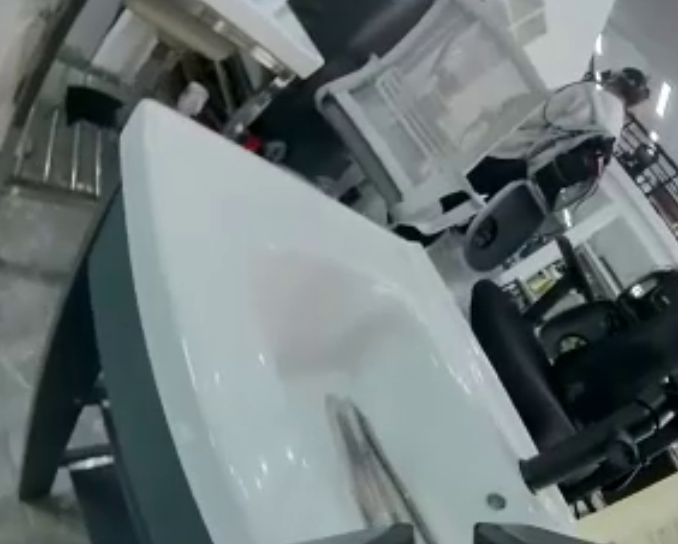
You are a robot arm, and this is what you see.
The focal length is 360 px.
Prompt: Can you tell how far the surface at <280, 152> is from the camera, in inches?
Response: 55.6in

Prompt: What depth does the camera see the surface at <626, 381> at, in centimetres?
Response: 78.7cm

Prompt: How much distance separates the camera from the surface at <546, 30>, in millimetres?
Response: 2591mm

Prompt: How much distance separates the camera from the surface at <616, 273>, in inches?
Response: 176.6in

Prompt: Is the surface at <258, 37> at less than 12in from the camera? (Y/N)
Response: N

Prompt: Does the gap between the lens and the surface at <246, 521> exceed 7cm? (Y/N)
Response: Y

